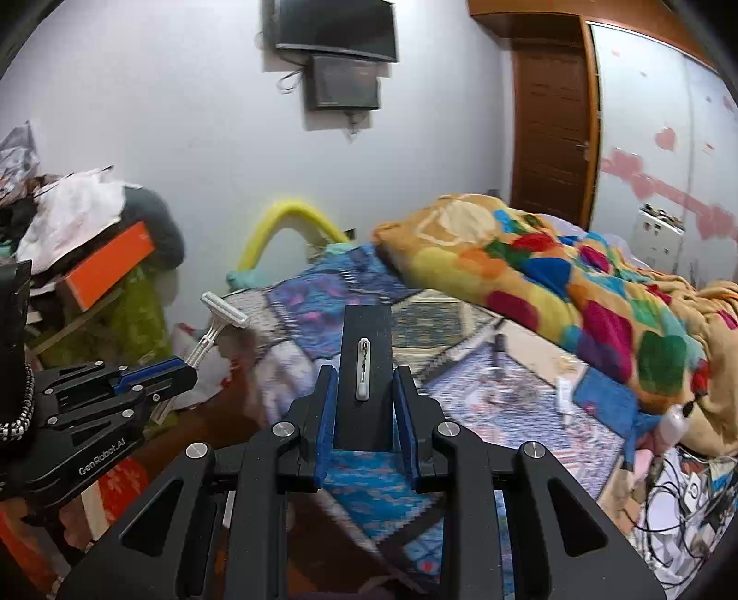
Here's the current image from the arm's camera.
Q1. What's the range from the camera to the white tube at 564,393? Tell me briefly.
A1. From the lens, the white tube at 564,393 is about 14.0 inches away.

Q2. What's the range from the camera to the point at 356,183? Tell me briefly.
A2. From the lens, the point at 356,183 is about 56.6 inches away.

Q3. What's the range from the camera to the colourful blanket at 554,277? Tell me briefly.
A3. From the lens, the colourful blanket at 554,277 is about 22.0 inches away.

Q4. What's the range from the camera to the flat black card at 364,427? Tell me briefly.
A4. From the lens, the flat black card at 364,427 is about 4.4 inches away.

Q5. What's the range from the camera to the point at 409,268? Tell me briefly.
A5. From the lens, the point at 409,268 is about 29.8 inches away.

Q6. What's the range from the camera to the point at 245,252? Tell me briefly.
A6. From the lens, the point at 245,252 is about 46.9 inches away.

